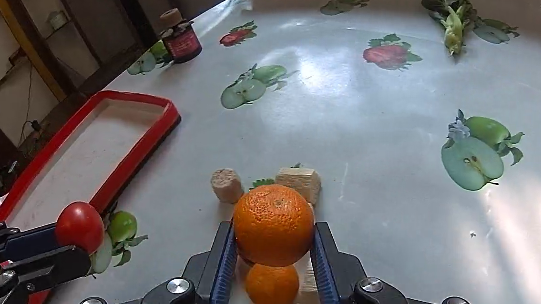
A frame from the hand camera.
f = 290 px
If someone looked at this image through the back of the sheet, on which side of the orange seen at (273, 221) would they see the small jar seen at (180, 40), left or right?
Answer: right
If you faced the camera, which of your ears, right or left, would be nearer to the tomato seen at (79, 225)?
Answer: right
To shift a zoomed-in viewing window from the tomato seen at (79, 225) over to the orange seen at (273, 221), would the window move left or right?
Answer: right
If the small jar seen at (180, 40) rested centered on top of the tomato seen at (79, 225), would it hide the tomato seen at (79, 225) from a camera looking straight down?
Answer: yes
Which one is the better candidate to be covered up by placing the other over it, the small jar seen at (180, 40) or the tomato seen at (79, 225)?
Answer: the tomato
